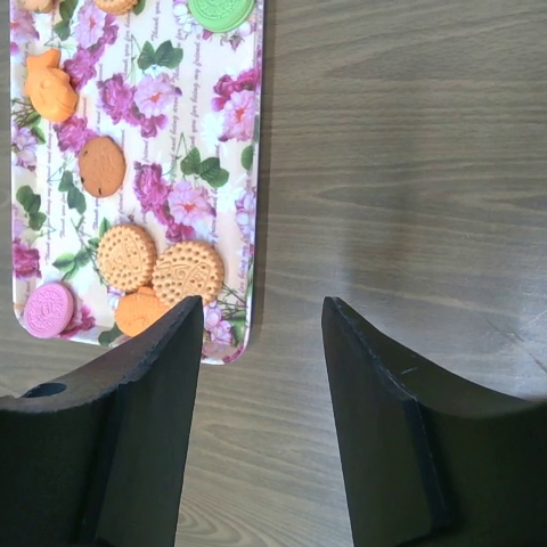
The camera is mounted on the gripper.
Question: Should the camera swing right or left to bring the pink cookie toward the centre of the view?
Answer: left

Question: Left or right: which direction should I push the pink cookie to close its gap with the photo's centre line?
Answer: right

